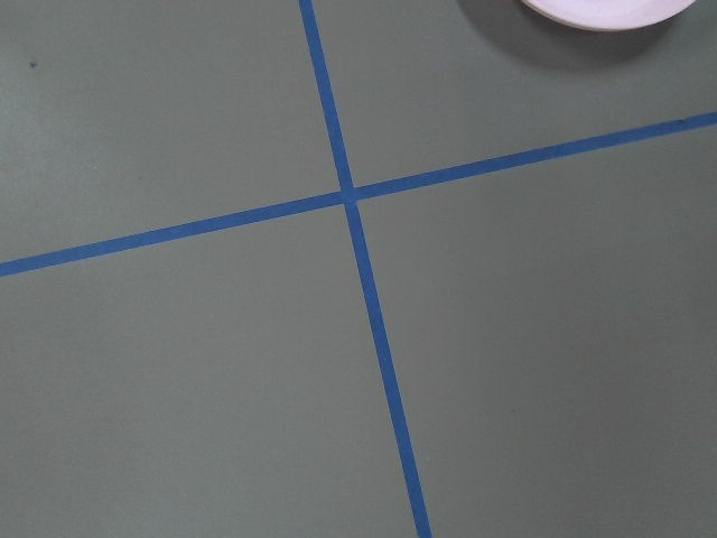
[request] From the camera, how far is the spot at pixel [494, 383]?
[reply] about 385 millimetres
[request] In three-dimensional space, how far apart are the spot at pixel [494, 383] and the spot at pixel [340, 314]?
[reply] about 125 millimetres
[request] Find the distance between the spot at pixel [523, 470] and the camera.
[reply] about 380 millimetres
[request] the depth at the spot at pixel [219, 370]?
[reply] about 380 millimetres
[request] Q: distance between the spot at pixel [219, 370] and the spot at pixel [373, 390]?
[reply] about 114 millimetres
[request] Depth of the spot at pixel [373, 390] from the viewer?
[reply] about 382 millimetres
[request] Estimate the camera's range to the spot at pixel [301, 358].
[reply] about 382 millimetres
[request] Depth estimate for the spot at pixel [462, 185], please.
[reply] about 398 millimetres
